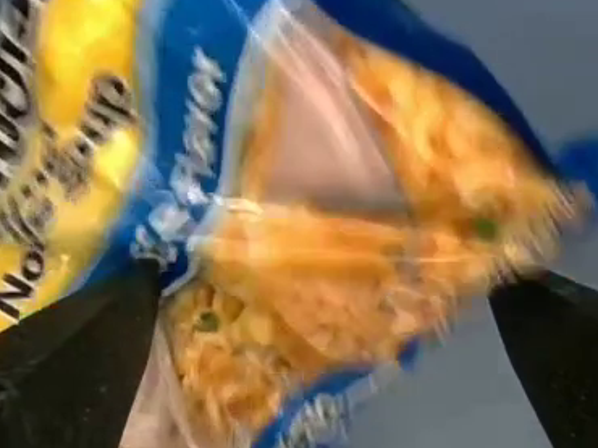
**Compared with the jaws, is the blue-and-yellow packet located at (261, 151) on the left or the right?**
Left

